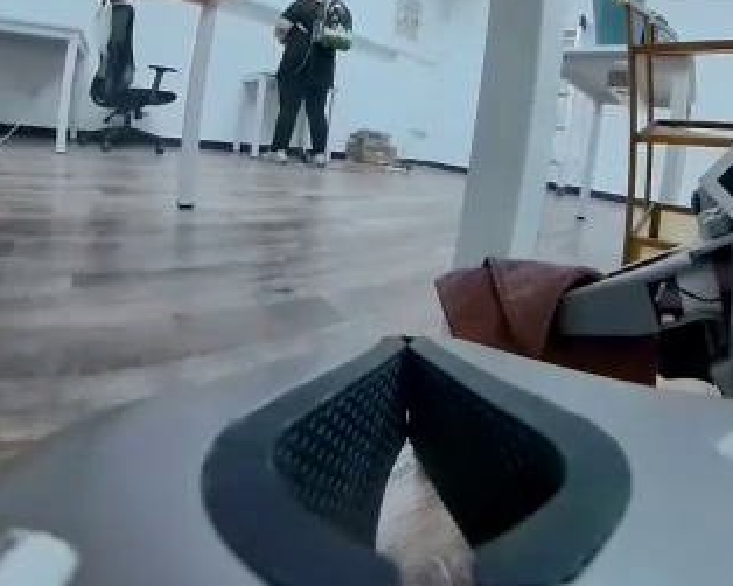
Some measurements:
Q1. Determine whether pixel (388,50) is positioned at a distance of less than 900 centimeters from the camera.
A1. Yes

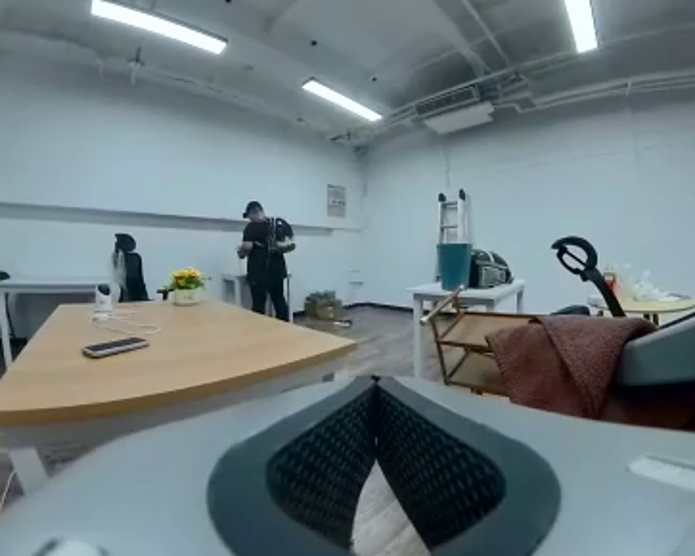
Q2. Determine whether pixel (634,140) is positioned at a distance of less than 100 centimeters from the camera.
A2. No

